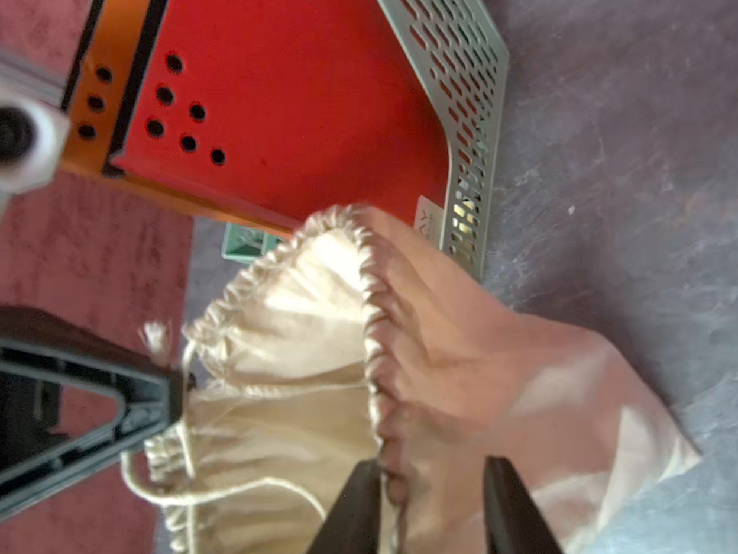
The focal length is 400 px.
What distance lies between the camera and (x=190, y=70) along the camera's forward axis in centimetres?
19.8

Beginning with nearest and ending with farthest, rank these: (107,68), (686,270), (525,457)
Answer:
1. (525,457)
2. (107,68)
3. (686,270)

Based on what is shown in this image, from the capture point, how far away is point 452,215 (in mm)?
345

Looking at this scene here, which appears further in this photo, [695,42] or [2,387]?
[695,42]

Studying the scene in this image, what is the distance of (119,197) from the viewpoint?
75.4 cm

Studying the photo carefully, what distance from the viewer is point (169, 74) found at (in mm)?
193

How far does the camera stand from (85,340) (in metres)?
0.14

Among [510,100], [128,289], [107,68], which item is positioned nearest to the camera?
[107,68]

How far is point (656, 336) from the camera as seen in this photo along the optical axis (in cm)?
29.5

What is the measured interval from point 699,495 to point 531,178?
0.28m

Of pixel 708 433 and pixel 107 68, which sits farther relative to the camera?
pixel 708 433

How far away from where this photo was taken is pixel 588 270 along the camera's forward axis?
335mm

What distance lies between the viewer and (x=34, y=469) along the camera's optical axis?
5.25 inches

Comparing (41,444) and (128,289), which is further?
(128,289)

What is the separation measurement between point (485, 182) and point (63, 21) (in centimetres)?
60.6

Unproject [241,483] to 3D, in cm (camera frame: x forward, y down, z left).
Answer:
(17.2, 7.6, 4.9)

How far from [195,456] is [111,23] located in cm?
20.5

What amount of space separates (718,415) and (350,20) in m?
0.37

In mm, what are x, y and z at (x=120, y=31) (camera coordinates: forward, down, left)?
(225, -121, 128)

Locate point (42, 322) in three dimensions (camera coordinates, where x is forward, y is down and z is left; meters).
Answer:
(0.150, 0.014, 0.106)

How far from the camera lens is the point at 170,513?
0.596ft

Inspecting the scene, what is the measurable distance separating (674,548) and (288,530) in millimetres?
289

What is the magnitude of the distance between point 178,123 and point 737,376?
38.8 centimetres
